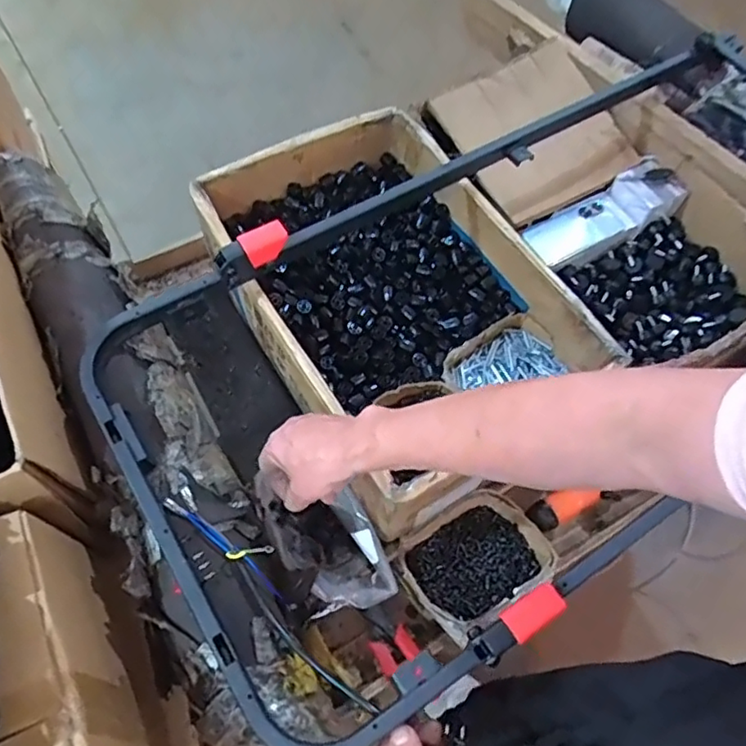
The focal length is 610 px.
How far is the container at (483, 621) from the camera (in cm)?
74.1
